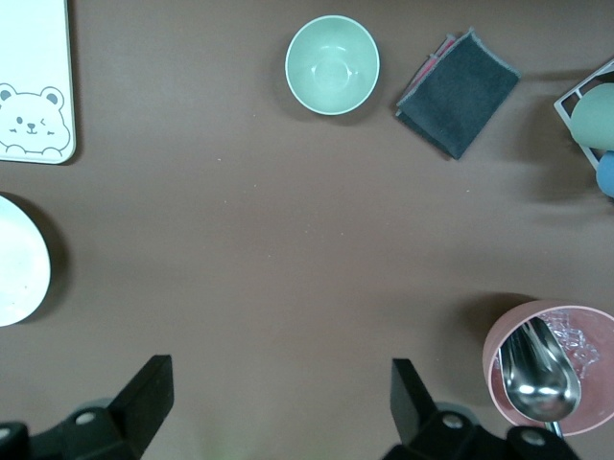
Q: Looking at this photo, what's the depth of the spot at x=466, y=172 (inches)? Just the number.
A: 21.5
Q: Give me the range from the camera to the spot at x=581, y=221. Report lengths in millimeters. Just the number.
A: 554
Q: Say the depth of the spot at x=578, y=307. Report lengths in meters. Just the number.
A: 0.485
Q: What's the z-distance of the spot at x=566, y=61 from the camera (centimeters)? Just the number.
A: 51.2
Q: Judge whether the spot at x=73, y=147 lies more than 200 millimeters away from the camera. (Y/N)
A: Y
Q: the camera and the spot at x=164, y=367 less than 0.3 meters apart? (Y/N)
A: Y
